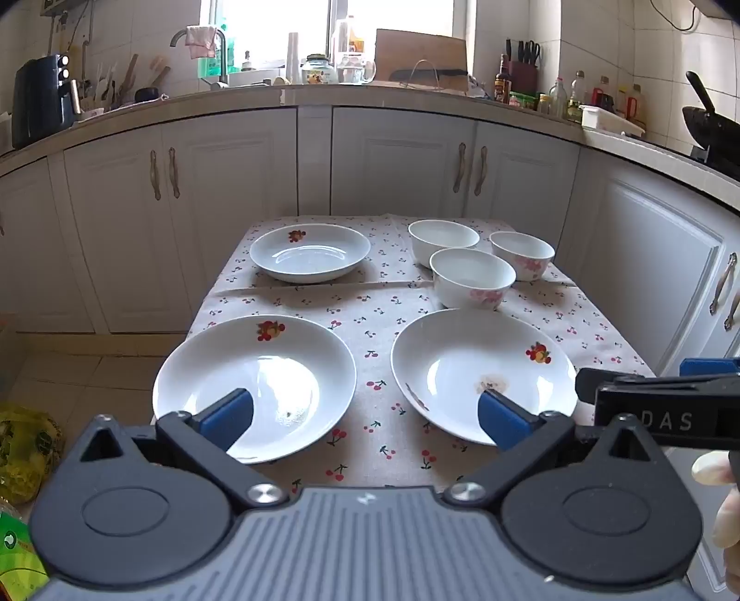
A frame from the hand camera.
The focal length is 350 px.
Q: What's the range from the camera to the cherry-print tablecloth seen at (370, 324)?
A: about 40.6 cm
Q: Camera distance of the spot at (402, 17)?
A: about 104.8 cm
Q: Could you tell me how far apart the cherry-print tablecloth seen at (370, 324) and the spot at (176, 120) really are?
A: about 77.0 cm
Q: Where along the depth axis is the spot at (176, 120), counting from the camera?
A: about 69.3 cm
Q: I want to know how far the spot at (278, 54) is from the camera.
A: about 106.3 cm
